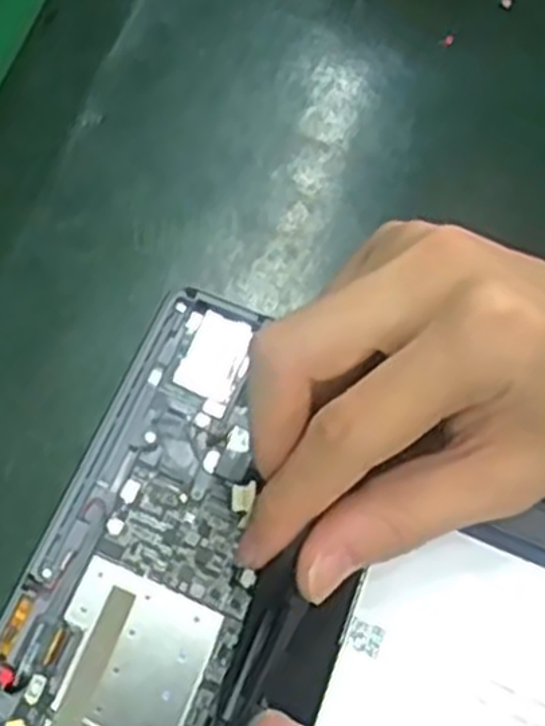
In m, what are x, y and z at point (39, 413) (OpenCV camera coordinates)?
(-0.083, 0.018, 0.321)

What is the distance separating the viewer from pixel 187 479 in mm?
265

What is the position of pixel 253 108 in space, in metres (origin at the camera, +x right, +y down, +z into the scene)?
(-0.009, -0.116, 0.416)

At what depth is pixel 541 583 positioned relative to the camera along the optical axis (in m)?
0.269

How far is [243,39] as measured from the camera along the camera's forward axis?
0.442m

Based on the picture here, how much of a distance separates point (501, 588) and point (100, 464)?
0.114 meters

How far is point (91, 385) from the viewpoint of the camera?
1.082ft

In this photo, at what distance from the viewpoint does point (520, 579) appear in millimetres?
268

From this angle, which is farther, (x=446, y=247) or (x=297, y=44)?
(x=297, y=44)

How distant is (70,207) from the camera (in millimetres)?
370

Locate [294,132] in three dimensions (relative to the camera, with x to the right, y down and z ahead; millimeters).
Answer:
(9, -103, 410)

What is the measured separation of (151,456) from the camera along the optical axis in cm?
26.6

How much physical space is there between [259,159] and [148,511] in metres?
0.194

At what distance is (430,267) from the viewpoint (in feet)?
0.768

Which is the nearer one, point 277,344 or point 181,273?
point 277,344

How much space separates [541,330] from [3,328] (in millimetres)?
197

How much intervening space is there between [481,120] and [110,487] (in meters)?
0.278

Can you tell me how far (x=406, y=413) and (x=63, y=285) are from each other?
17.4 cm

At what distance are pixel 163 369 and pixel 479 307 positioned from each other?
0.336ft

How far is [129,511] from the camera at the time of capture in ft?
0.845

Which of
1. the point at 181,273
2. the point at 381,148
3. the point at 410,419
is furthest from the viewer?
the point at 381,148

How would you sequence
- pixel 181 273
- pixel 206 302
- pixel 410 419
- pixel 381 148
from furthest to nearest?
1. pixel 381 148
2. pixel 181 273
3. pixel 206 302
4. pixel 410 419
